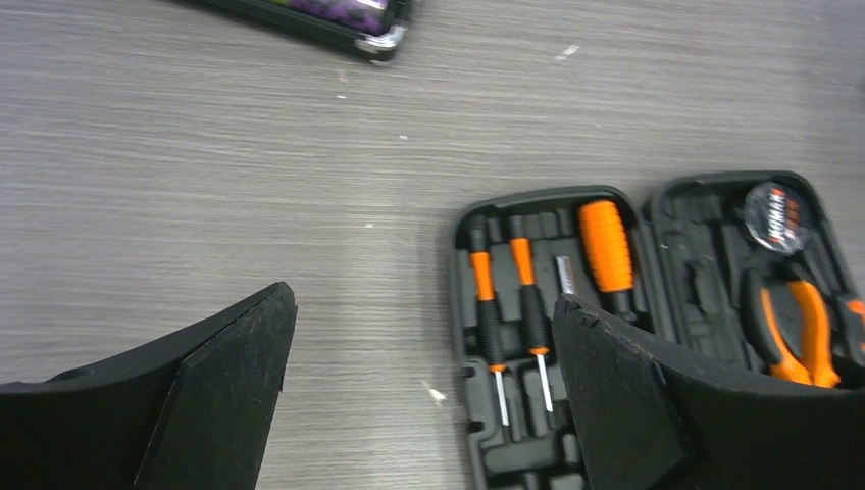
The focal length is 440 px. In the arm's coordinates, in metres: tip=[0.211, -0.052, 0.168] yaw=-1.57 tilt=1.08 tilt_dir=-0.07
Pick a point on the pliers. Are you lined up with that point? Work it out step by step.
Pliers: pixel (812, 372)
Where the gripper would land if it went straight down: (394, 320)
Error right in the picture ≈ 0.297 m
Error up in the picture ≈ -0.038 m
Picture right, in the arm's axes = (cos(yaw), sin(yaw)) = (cos(-1.57), sin(-1.57)) = (0.001, -1.000)
Picture up, in the arm's axes = (-sin(yaw), cos(yaw)) = (1.000, 0.001)
Move = error right × picture right + error up × picture up = 0.297 × (0.001, -1.000) + (-0.038) × (1.000, 0.001) = (-0.038, -0.297) m
Goal = tip + move = (0.211, -0.052) + (-0.038, -0.297) = (0.173, -0.349) m
Length of the move = √((-0.038)² + (-0.297)²) = 0.299 m
Lined up (within 0.02 m)? 0.299 ≥ 0.02, so no
